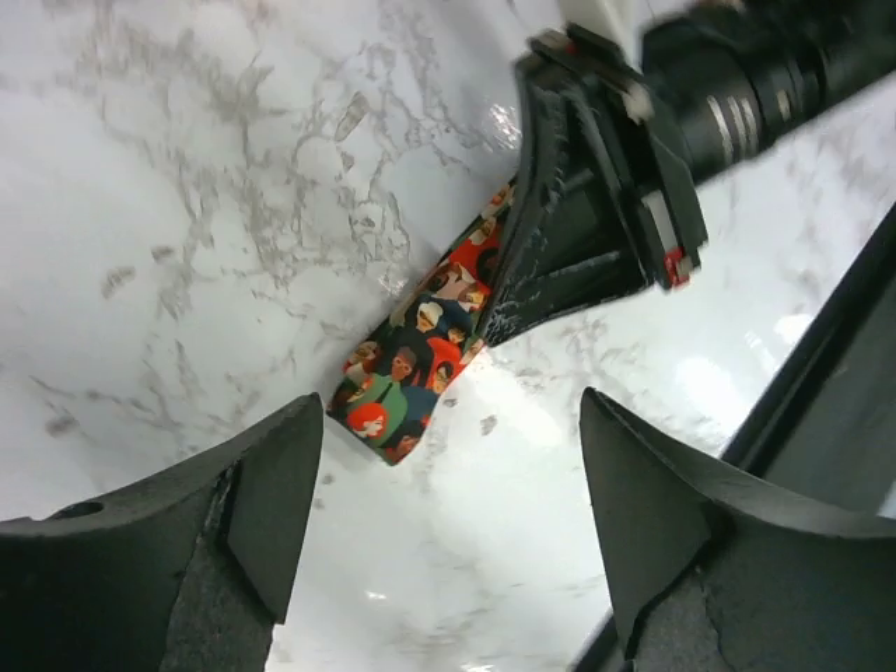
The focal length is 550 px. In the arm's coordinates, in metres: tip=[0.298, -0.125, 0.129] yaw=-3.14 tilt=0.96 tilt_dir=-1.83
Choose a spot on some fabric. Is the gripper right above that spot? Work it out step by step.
Fabric: at (399, 371)
Spot straight below the gripper: (378, 388)
Gap right in the image ≈ 0.010 m
Gap up in the image ≈ 0.007 m
Image right, in the arm's axes = (cos(yaw), sin(yaw)) = (cos(-3.14), sin(-3.14)) = (-1.000, -0.002)
Image up, in the arm's axes = (-sin(yaw), cos(yaw)) = (0.002, -1.000)
Move = gap right · image right + gap up · image up = 0.010 · (-1.000, -0.002) + 0.007 · (0.002, -1.000) = (-0.010, -0.007) m
New position = tip + move = (0.298, -0.125) + (-0.010, -0.007) = (0.288, -0.132) m
Distance to move = √((-0.010)² + (-0.007)²) = 0.012 m
Lined up (within 0.02 m)? 0.012 < 0.02, so yes
